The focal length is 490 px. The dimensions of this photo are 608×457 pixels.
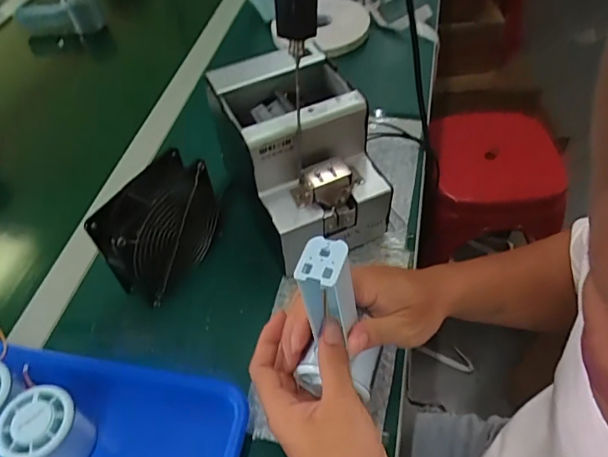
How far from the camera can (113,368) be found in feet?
1.437

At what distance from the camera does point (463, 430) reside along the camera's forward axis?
1.847 ft

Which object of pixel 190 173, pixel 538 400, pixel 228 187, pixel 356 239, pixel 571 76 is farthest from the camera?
pixel 571 76

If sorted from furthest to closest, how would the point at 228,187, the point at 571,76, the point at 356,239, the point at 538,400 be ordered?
the point at 571,76
the point at 228,187
the point at 356,239
the point at 538,400

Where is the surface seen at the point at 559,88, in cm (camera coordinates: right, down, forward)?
(73.2, -40.0, 139.5)

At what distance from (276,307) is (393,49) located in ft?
1.910

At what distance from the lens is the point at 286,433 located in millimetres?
330

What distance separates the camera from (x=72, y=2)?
844 mm

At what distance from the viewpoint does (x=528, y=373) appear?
110.8cm

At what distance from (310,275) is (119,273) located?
270 millimetres

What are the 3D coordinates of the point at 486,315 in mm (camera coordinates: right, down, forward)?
(159, 76, 426)

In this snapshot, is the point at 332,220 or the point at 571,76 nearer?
the point at 332,220

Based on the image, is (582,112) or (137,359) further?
(582,112)

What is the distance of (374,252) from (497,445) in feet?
0.708

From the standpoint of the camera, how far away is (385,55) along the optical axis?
858mm

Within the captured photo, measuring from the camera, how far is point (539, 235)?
1023 mm

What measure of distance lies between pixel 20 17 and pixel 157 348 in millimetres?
796

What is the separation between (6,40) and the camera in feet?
3.136

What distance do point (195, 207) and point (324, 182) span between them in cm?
13.4

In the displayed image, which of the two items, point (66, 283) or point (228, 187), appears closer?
point (66, 283)

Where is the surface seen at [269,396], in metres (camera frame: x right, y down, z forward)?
(-0.025, 0.120, 0.347)

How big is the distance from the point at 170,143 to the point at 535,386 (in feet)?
3.217

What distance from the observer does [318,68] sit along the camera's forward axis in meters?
0.539
